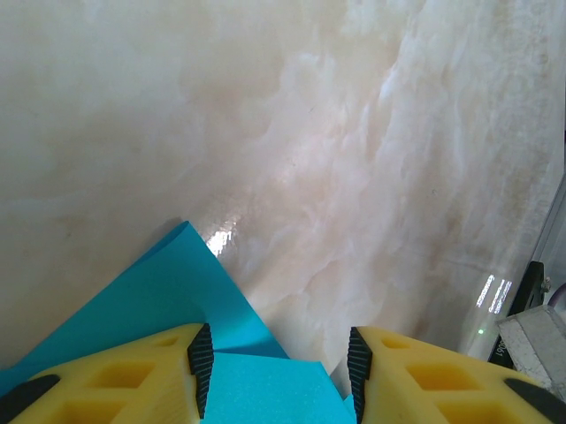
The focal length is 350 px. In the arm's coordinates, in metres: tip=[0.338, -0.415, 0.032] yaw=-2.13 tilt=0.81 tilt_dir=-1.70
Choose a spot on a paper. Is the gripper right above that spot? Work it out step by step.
Paper: pixel (168, 291)
Spot straight below the gripper: (250, 326)
Error right in the image ~ -0.024 m
Error up in the image ~ 0.017 m
Image right, in the arm's axes = (cos(yaw), sin(yaw)) = (cos(-2.13), sin(-2.13)) = (-0.531, -0.848)
Image up, in the arm's axes = (-sin(yaw), cos(yaw)) = (0.848, -0.531)
Move = error right * image right + error up * image up = -0.024 * (-0.531, -0.848) + 0.017 * (0.848, -0.531) = (0.027, 0.011) m
Target = tip + move = (0.338, -0.415) + (0.027, 0.011) = (0.365, -0.404) m
Length of the move = sqrt(0.027**2 + 0.011**2) = 0.029 m
Lined up (within 0.02 m)? 0.029 >= 0.02, so no
